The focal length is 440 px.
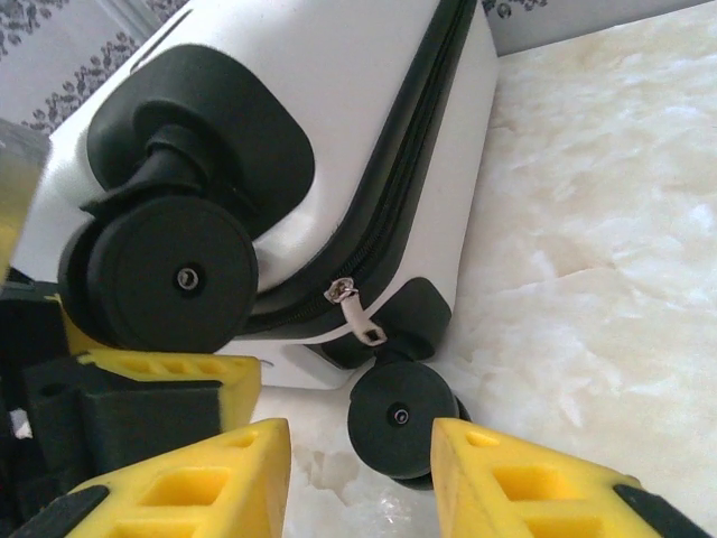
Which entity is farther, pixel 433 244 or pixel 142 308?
pixel 433 244

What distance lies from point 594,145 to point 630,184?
5.1 cm

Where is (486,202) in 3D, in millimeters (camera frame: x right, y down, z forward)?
(98, -55, 339)

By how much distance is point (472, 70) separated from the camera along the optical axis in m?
0.346

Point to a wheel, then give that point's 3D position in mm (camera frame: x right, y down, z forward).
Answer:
[398, 415], at (19, 68, 213)

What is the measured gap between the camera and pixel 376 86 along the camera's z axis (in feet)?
0.743

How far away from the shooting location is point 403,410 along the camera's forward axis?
213 millimetres

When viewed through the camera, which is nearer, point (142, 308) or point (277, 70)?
point (142, 308)

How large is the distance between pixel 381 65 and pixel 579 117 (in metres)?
0.191

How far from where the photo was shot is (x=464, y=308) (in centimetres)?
29.2

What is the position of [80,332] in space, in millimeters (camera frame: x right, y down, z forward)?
(-96, 20, 151)

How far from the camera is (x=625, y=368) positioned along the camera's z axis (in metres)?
0.215

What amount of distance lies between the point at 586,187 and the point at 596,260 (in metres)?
0.063

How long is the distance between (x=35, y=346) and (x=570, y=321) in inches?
9.74

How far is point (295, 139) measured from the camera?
17.3 cm

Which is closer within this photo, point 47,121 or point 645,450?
point 645,450

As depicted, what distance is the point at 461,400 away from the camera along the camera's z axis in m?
0.254

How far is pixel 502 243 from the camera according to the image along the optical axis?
1.004 ft
